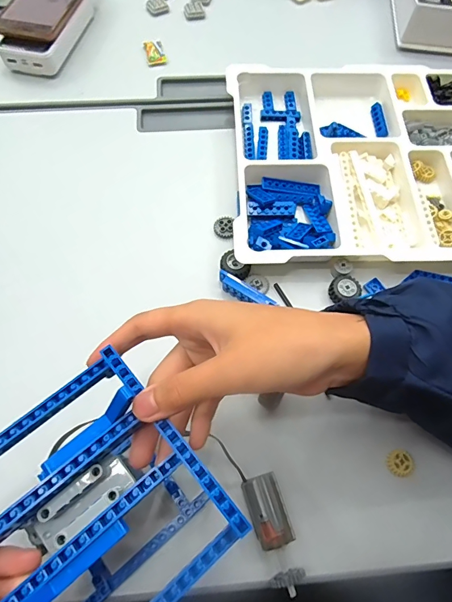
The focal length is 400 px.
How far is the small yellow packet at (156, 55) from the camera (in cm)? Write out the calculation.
Edges: (151, 40), (158, 66)
Physical span ≈ 3.5 cm
Apparent span = √((158 - 151)² + (66 - 40)²) = 27 px
Distance from the camera = focal length · physical span / apparent span = 400 · 3.5 / 27 = 51.9 cm
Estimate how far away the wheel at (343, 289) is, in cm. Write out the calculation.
Edges: (328, 290), (362, 290)
Physical span ≈ 3.2 cm
Apparent span = 362 - 328 = 34 px
Distance from the camera = focal length · physical span / apparent span = 400 · 3.2 / 34 = 37.6 cm
